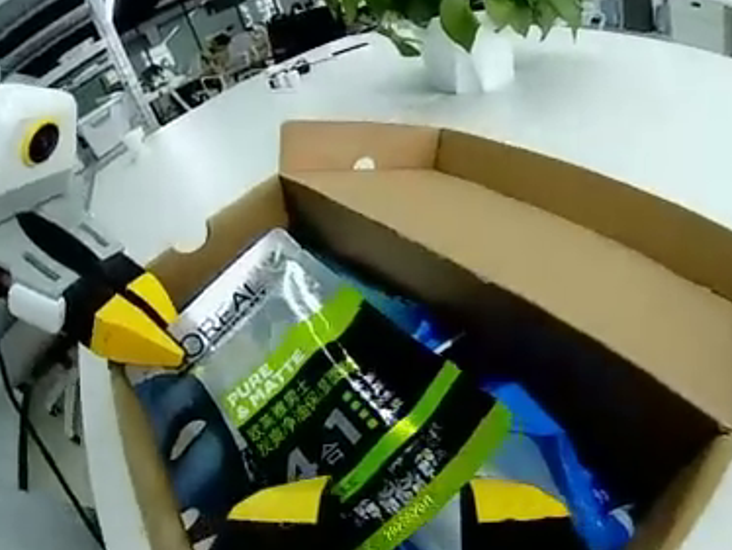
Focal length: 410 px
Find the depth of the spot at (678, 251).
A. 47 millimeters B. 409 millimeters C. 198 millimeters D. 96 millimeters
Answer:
C. 198 millimeters
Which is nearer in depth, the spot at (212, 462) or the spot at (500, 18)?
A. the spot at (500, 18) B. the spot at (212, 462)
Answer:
B. the spot at (212, 462)
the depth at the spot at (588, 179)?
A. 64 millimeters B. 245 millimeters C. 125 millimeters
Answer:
B. 245 millimeters
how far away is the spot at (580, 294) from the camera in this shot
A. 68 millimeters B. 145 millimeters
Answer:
B. 145 millimeters
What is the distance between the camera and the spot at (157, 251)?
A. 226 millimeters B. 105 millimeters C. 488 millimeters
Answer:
C. 488 millimeters
